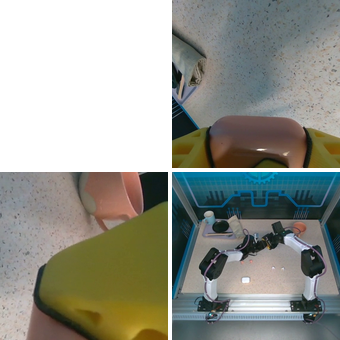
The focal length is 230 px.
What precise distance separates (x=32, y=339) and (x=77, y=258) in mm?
24

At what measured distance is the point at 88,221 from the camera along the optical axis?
396 mm

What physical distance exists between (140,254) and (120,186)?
302mm

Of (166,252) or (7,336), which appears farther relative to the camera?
(7,336)

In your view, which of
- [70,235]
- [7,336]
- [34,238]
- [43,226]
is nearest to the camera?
[7,336]

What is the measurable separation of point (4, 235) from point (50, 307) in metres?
0.18

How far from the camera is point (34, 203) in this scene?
0.885 ft

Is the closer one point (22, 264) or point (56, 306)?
point (56, 306)

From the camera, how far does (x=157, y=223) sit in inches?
2.05

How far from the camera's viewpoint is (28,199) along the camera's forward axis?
260 mm

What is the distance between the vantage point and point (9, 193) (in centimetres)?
23.4

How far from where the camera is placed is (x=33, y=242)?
9.93 inches

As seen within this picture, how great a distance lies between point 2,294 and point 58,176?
204 mm

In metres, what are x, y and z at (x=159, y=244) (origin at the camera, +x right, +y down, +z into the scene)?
(0.015, -0.002, 0.048)

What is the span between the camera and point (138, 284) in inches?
1.75

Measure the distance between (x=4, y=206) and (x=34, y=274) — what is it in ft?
0.25

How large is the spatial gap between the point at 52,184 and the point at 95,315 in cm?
28.9

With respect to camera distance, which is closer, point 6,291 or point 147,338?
point 147,338

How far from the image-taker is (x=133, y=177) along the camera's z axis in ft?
1.39

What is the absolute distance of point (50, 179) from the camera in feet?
1.03

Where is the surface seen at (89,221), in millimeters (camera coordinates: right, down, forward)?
(9, -58, 403)

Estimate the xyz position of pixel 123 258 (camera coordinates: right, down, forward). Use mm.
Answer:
(8, 1, 50)

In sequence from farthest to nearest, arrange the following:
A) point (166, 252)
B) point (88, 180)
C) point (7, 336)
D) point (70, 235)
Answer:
point (88, 180), point (70, 235), point (7, 336), point (166, 252)
